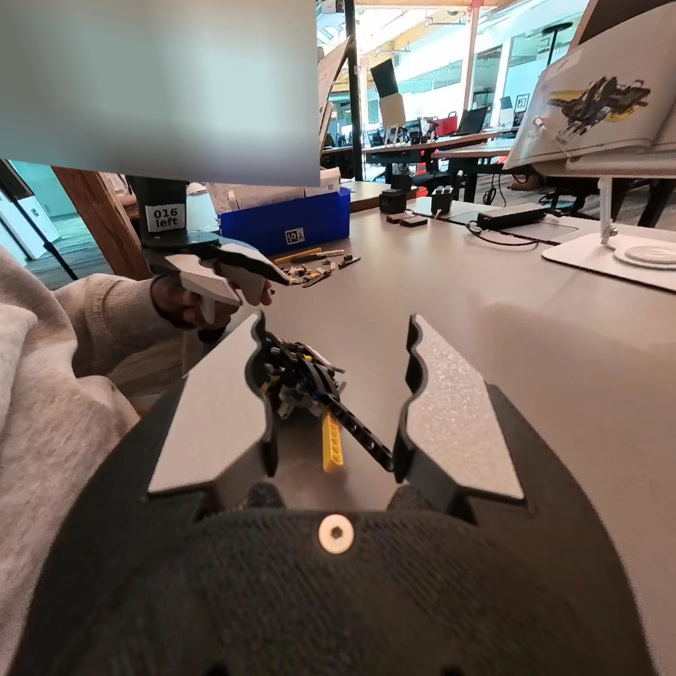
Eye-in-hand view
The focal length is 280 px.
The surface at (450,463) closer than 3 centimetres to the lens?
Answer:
no
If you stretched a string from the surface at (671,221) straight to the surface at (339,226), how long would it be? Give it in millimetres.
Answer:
3330 millimetres
